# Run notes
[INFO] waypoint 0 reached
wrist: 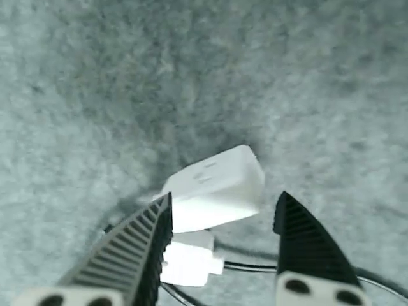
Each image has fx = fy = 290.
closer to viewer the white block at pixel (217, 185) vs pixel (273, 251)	The white block at pixel (217, 185)
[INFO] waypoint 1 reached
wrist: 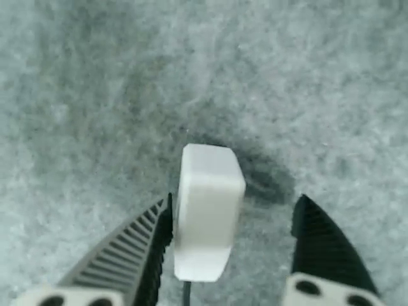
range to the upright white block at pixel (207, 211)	10.1 cm
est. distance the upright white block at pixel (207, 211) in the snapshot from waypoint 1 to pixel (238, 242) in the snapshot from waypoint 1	4.5 cm
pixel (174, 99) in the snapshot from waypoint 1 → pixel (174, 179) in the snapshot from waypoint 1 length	3.6 cm
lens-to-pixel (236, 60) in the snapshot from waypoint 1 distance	11.0 cm
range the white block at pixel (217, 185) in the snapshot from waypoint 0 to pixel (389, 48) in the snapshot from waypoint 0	9.5 cm
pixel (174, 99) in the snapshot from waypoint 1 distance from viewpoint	11.7 cm
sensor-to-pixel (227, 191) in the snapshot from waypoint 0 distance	13.0 cm
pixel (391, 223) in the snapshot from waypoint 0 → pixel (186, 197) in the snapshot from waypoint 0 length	11.0 cm
